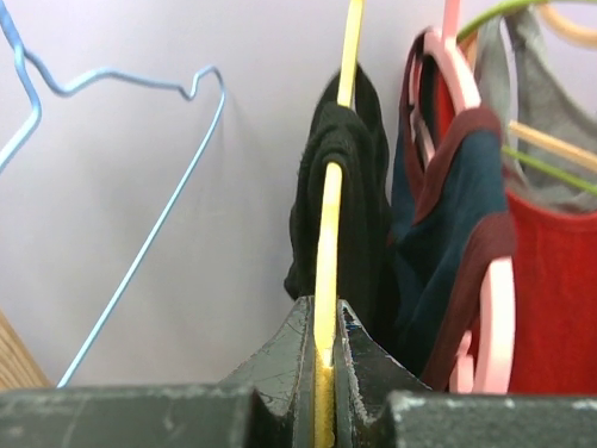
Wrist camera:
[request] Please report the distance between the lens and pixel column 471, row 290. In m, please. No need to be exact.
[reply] 0.16 m
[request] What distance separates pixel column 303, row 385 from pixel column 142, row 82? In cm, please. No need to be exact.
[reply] 40 cm
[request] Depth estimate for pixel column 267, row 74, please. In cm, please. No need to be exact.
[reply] 46 cm
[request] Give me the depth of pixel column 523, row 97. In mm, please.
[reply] 387 mm
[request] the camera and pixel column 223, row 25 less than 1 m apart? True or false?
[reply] true
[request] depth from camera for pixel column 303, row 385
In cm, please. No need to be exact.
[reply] 8 cm
